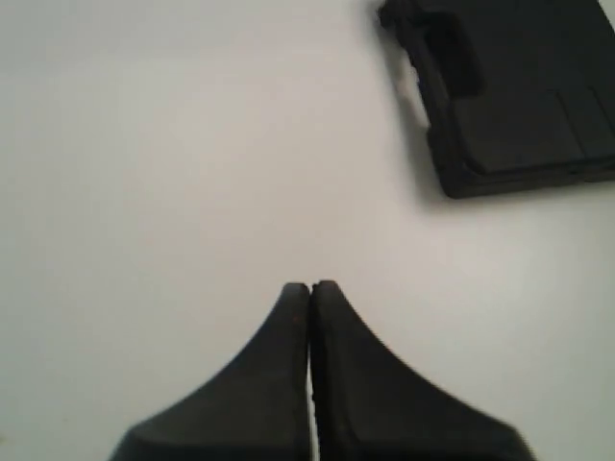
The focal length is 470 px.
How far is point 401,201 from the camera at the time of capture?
446 millimetres

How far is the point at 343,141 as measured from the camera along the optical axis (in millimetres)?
463

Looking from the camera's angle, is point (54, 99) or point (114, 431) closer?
point (114, 431)

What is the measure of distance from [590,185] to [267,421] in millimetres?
512

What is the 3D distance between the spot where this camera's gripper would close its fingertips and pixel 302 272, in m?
0.289

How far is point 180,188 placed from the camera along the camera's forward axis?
0.423m

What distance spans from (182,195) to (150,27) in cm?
19.3

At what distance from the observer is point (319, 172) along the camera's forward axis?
1.466 feet

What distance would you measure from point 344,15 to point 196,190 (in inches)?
10.42

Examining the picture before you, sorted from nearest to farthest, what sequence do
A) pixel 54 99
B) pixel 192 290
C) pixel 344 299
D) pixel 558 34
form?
pixel 344 299, pixel 192 290, pixel 54 99, pixel 558 34

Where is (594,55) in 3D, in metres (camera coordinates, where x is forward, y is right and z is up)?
(0.474, 0.286, 0.153)

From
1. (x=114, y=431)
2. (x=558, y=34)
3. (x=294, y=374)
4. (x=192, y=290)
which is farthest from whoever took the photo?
(x=558, y=34)

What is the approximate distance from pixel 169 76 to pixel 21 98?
13.4 cm

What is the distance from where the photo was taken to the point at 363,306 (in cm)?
40.3

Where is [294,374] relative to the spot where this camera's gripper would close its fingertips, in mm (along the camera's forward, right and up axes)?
(-45, -3, 6)

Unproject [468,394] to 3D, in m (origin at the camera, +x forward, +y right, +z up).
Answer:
(0.387, 0.132, -0.150)

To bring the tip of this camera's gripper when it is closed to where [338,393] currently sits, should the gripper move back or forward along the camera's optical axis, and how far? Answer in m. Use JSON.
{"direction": "back", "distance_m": 0.050}

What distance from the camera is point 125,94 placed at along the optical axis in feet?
1.489

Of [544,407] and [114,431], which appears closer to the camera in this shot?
[114,431]

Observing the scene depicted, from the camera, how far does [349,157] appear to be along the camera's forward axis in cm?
45.7

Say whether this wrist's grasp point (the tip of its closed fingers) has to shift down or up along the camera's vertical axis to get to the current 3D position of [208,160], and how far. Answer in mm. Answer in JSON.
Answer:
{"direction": "up", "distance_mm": 77}

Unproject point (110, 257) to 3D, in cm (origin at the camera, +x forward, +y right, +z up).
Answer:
(39.2, -16.1, -4.0)

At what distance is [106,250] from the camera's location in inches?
15.51

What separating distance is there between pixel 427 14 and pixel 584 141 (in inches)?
7.59

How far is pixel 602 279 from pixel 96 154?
475mm

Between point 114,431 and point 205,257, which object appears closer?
point 114,431

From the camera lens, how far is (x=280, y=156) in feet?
1.471
